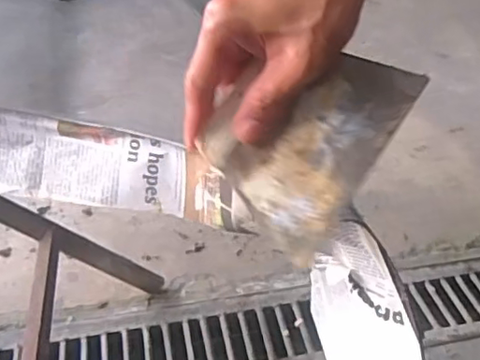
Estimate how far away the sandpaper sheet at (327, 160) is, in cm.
35.9
